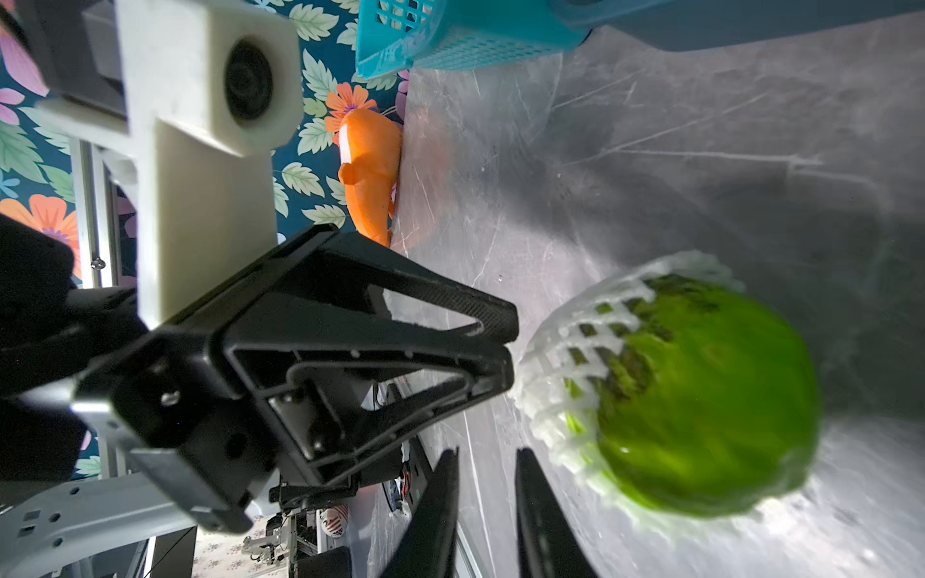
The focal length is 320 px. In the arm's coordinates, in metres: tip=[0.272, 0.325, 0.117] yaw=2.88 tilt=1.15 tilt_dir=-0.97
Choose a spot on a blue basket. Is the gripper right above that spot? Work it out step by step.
Blue basket: pixel (444, 34)
Where the gripper would land: (547, 451)
Error right in the picture ~ -0.030 m
Error up in the picture ~ 0.162 m
Picture right, in the arm's axes = (cos(yaw), sin(yaw)) = (cos(2.88), sin(2.88)) = (-0.966, 0.259)
Picture up, in the arm's axes = (-sin(yaw), cos(yaw)) = (-0.259, -0.966)
Move = error right * picture right + error up * picture up = -0.030 * (-0.966, 0.259) + 0.162 * (-0.259, -0.966) = (-0.013, -0.164) m
New position = tip + move = (0.272, 0.325) + (-0.013, -0.164) = (0.259, 0.161) m
Distance to move = sqrt((-0.013)**2 + (-0.164)**2) = 0.165 m
Lined up (within 0.02 m)? 0.165 >= 0.02, so no
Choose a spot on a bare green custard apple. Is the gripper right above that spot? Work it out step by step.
Bare green custard apple: pixel (708, 428)
Where the gripper would land: (547, 451)
Error right in the picture ~ 0.041 m
Error up in the picture ~ 0.013 m
Picture right, in the arm's axes = (cos(yaw), sin(yaw)) = (cos(2.88), sin(2.88)) = (-0.966, 0.259)
Picture up, in the arm's axes = (-sin(yaw), cos(yaw)) = (-0.259, -0.966)
Move = error right * picture right + error up * picture up = 0.041 * (-0.966, 0.259) + 0.013 * (-0.259, -0.966) = (-0.043, -0.002) m
New position = tip + move = (0.272, 0.325) + (-0.043, -0.002) = (0.229, 0.323) m
Distance to move = sqrt((-0.043)**2 + (-0.002)**2) = 0.043 m
Lined up (within 0.02 m)? 0.043 >= 0.02, so no
